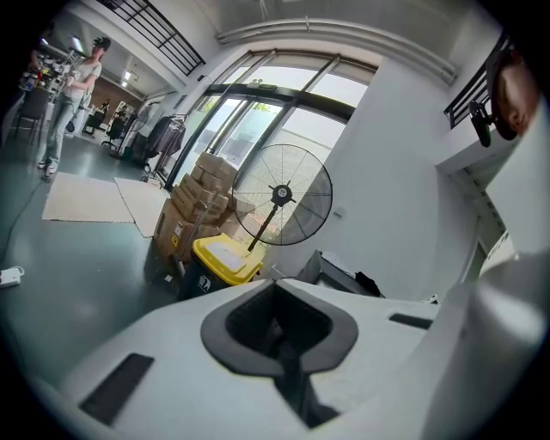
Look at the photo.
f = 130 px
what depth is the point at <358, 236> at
1092 millimetres.
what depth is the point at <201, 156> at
1097 millimetres.
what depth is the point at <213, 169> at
951 millimetres.
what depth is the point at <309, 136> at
1680 millimetres.
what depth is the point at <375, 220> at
1057 millimetres.
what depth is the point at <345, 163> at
1172 millimetres.
